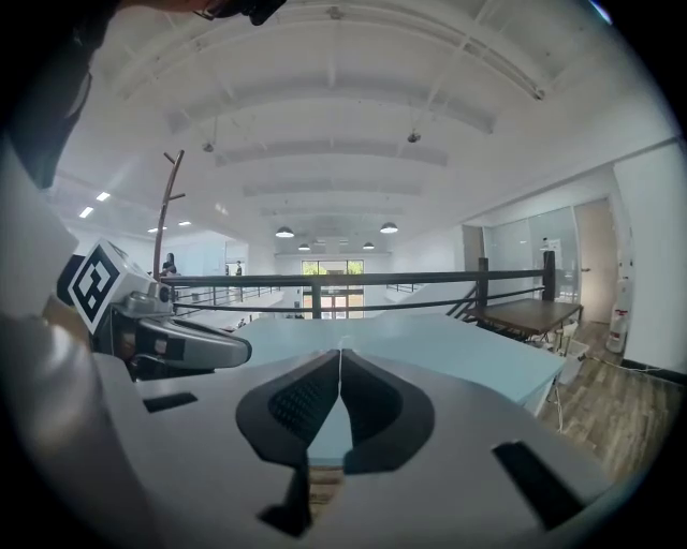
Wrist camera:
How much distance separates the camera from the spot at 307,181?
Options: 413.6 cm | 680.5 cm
413.6 cm
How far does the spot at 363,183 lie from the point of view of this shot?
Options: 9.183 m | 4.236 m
4.236 m
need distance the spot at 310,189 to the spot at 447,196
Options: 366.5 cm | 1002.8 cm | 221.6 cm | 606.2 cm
366.5 cm
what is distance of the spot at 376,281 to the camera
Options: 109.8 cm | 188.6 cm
109.8 cm
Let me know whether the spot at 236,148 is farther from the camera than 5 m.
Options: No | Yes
No
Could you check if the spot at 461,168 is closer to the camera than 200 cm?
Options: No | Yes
No
